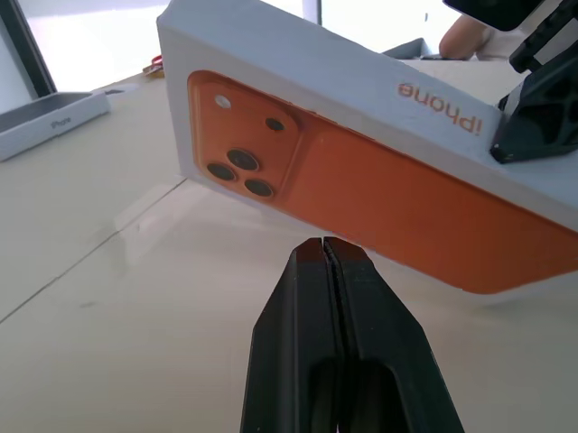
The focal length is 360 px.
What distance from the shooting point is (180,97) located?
13.2 centimetres

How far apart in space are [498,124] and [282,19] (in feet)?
0.27

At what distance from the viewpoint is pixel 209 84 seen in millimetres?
121

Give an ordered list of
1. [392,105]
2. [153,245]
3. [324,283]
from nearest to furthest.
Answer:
[324,283] < [392,105] < [153,245]

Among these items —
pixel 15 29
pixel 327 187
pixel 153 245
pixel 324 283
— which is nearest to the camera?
pixel 324 283

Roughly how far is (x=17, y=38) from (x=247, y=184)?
0.95 metres

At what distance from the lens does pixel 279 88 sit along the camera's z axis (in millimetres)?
114

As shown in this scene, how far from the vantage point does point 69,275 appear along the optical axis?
0.25 m

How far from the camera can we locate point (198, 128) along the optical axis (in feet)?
0.47

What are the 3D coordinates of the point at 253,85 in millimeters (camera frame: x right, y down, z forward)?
(-12, -43, 115)

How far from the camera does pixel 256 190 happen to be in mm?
158

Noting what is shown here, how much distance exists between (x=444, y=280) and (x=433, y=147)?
0.07 metres

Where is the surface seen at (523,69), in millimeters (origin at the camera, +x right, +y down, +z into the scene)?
(105, -67, 158)

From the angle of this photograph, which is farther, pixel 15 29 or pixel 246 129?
pixel 15 29

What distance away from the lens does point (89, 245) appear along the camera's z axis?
0.906 feet

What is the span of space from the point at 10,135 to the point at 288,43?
0.48 metres

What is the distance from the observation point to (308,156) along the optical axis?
0.13 meters

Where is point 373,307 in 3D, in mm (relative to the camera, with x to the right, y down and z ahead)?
(15, 16, 65)

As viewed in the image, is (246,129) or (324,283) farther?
(246,129)

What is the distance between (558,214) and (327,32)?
4.00 inches

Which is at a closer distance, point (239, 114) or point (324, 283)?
point (324, 283)

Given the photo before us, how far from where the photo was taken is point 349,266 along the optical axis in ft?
0.24

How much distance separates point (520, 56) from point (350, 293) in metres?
0.15
